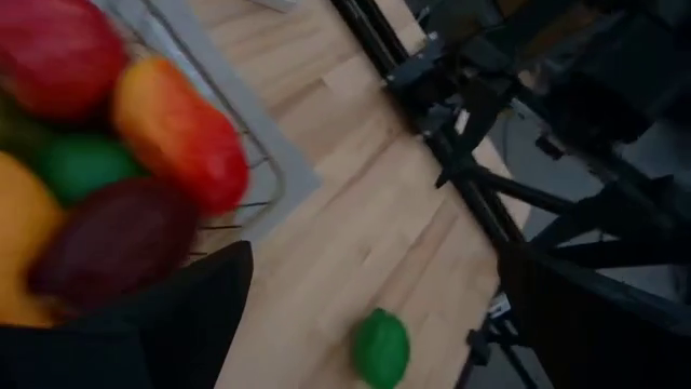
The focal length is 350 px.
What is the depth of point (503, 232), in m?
0.683
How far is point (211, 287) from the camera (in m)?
0.079
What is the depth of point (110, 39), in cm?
23.0
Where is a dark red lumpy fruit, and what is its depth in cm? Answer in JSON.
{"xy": [121, 244], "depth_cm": 17.6}
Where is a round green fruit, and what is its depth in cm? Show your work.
Position in the image: (382, 344)
Endpoints: (353, 348), (409, 348)
Apparent size = 409 - 353 = 56 px
Real size ≈ 6.6 cm
Distance from the camera = focal length × real size / apparent size = 350 × 6.6 / 56 = 41.2 cm
